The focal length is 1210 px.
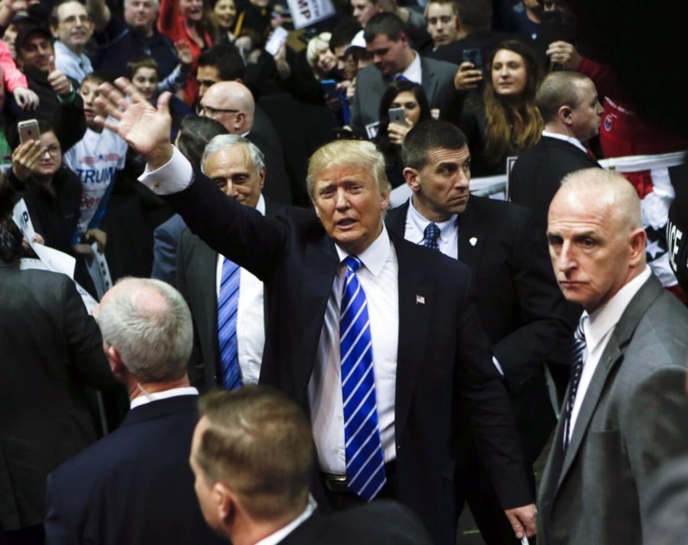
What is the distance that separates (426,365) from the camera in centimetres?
417

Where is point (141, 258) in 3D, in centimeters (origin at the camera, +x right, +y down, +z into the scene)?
(-140, -10, 833)

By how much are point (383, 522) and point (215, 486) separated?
13.8 inches

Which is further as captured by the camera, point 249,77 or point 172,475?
point 249,77

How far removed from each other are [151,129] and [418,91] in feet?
12.2

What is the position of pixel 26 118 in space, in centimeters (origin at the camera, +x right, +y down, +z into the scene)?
(-195, -95, 742)

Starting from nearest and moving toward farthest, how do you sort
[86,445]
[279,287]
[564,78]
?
[279,287]
[86,445]
[564,78]

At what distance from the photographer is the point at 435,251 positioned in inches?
172

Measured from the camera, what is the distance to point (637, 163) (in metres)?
5.72

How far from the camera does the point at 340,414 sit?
4113mm

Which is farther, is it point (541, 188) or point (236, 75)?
point (236, 75)

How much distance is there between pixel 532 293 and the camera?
5.12 meters

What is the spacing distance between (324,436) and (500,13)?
4.28m

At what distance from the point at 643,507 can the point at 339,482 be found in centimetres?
154

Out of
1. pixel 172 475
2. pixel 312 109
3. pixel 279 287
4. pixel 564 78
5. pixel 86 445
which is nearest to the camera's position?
pixel 172 475

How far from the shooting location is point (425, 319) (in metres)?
4.16

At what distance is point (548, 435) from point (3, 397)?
240 centimetres

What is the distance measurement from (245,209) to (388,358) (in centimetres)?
72

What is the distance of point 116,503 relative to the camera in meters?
3.13

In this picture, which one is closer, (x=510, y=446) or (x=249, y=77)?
(x=510, y=446)

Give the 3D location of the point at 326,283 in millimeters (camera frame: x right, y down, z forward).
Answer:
(-59, 37, 4137)

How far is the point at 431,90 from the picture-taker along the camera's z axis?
7.96 m

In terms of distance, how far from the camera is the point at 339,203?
13.7 ft
